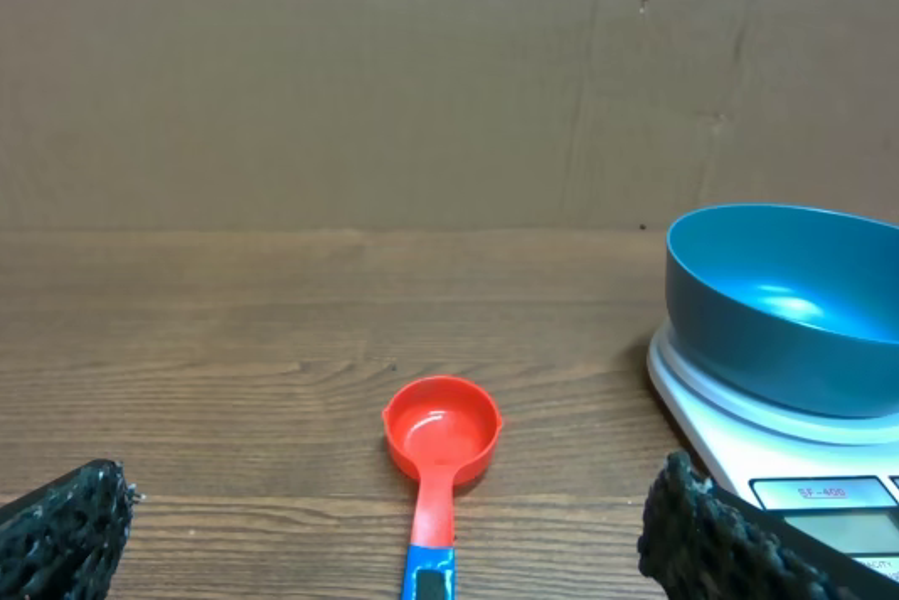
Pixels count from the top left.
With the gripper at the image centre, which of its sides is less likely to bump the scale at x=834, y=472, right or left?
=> Left.
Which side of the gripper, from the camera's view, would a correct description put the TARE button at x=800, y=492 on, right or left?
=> Right.
